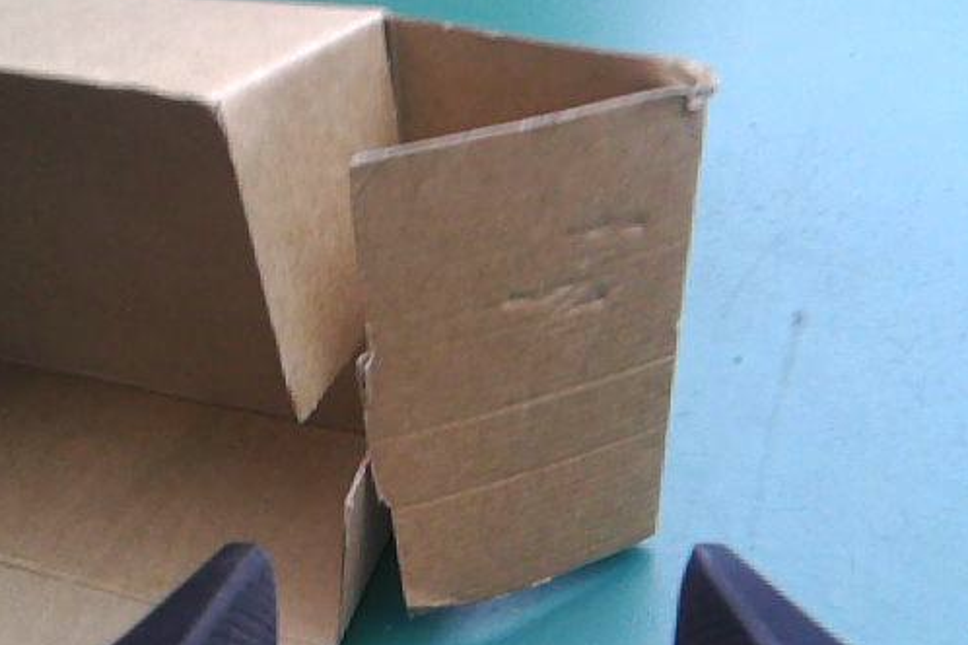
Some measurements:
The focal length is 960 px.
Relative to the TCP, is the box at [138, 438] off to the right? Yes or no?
no
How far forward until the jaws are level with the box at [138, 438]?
roughly 277 mm
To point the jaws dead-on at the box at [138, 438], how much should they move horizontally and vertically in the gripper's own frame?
142 mm left and 107 mm down
